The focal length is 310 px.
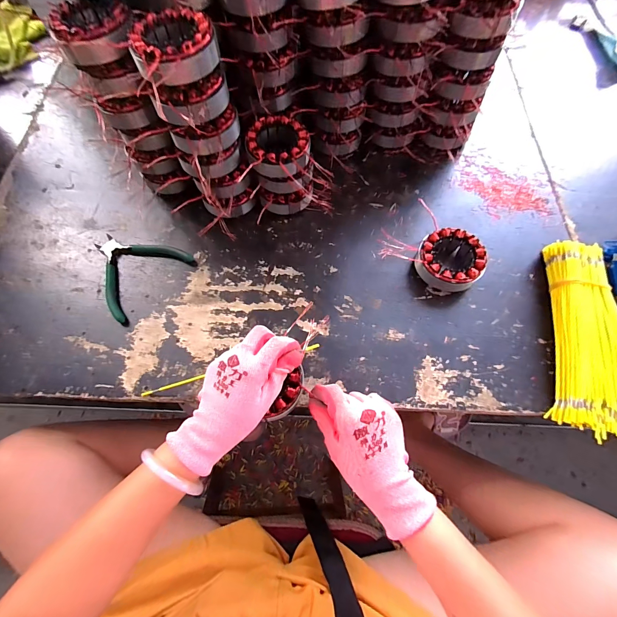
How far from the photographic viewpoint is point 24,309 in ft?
1.390

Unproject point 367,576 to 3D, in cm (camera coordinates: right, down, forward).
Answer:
(7.6, 34.7, 40.3)

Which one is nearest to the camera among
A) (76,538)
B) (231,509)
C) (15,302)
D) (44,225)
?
(76,538)

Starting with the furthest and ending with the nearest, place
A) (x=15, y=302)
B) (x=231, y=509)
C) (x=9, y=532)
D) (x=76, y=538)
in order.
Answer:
(x=231, y=509) > (x=15, y=302) > (x=9, y=532) > (x=76, y=538)

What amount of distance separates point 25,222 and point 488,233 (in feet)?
2.404

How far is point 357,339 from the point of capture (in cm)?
41.8

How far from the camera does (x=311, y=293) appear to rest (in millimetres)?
445

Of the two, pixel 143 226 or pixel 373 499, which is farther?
pixel 143 226

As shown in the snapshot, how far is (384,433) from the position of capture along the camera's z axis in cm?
30.6

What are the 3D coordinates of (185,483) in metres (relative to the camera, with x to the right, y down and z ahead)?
(-0.116, 0.164, 0.284)

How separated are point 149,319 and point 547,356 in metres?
0.529

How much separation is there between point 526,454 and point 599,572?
23.51 inches

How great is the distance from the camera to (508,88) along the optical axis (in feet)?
1.963

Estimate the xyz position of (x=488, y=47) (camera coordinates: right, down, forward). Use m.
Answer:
(0.237, -0.345, 0.424)

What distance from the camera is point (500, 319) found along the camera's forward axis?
43.1cm

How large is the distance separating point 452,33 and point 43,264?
67.0cm

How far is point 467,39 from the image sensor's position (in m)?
0.421

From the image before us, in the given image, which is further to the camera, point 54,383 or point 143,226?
point 143,226

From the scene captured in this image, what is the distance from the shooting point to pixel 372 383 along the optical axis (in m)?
0.393

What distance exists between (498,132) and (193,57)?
1.696ft

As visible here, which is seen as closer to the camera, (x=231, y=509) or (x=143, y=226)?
(x=143, y=226)

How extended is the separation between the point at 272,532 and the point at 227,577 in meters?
0.149

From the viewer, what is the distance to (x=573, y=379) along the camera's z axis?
0.374m
